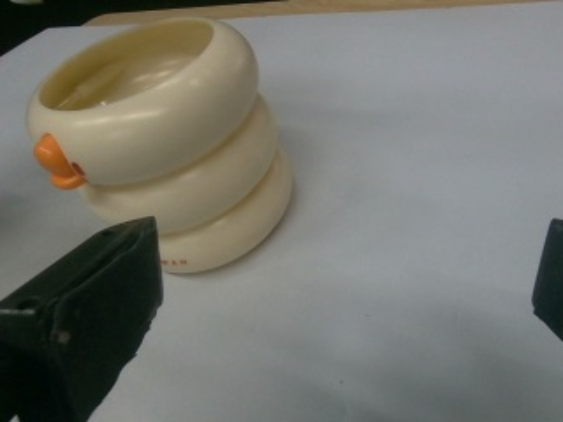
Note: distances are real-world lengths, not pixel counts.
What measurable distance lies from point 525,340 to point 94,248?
15.4 centimetres

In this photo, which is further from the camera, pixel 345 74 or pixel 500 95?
pixel 345 74

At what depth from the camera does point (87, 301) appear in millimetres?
67

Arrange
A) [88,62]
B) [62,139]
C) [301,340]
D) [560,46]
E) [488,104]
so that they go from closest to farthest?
[62,139], [301,340], [88,62], [488,104], [560,46]

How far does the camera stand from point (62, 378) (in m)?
0.062

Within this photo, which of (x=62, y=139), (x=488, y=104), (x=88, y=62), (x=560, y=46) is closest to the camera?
(x=62, y=139)

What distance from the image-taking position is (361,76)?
0.992 feet

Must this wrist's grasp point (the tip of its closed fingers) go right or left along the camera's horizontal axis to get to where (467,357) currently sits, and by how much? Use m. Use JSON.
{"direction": "right", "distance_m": 0.056}

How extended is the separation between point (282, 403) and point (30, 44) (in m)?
0.647

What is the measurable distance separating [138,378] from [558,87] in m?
0.297

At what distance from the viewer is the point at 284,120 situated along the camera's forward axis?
11.33 inches

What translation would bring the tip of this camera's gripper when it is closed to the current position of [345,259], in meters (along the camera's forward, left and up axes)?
(0.079, -0.016, -0.016)

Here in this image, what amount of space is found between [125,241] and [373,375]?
0.115 metres

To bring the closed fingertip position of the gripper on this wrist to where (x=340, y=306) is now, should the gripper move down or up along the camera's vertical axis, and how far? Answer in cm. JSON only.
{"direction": "down", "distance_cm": 3.6}

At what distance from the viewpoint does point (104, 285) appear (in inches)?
2.79

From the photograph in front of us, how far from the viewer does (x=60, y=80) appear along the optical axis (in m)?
0.185

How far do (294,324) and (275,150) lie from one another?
8.5cm

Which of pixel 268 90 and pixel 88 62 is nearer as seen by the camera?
pixel 88 62

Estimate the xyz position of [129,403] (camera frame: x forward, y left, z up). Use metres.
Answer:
(0.170, 0.066, -0.084)

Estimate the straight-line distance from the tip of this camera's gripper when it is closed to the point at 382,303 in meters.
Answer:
0.073

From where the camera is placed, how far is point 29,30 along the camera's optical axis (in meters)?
0.653

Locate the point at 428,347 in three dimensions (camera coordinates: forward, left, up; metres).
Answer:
(0.151, -0.060, -0.056)

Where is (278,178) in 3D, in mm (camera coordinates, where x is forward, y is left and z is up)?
(197, 1, 17)

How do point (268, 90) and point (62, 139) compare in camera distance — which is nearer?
point (62, 139)

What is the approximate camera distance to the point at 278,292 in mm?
188

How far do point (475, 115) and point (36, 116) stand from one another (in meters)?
0.237

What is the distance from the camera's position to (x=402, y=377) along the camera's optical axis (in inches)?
5.78
